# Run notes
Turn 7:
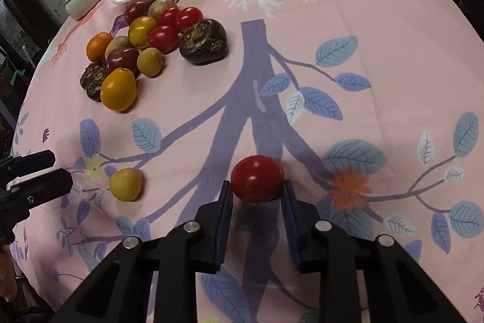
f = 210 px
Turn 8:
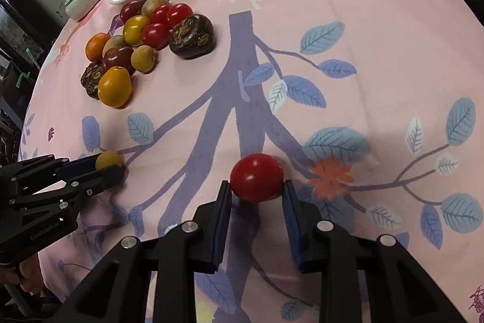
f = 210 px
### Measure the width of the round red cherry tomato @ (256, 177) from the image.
The true width of the round red cherry tomato @ (256, 177) is 3.1cm.

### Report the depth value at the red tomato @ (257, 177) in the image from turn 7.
Along the camera's viewing axis, the red tomato @ (257, 177) in the image from turn 7 is 11.2cm out.

